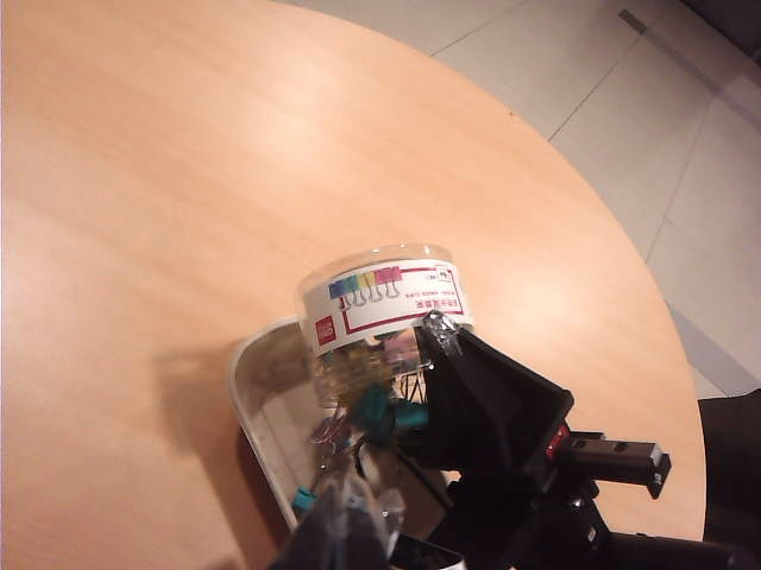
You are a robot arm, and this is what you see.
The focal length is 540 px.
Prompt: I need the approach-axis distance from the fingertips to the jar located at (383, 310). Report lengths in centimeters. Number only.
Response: 17.2

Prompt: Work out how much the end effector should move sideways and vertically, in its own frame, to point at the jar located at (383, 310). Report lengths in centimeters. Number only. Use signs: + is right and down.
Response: (0.4, 6.6)

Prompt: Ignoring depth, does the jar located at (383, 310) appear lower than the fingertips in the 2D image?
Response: no

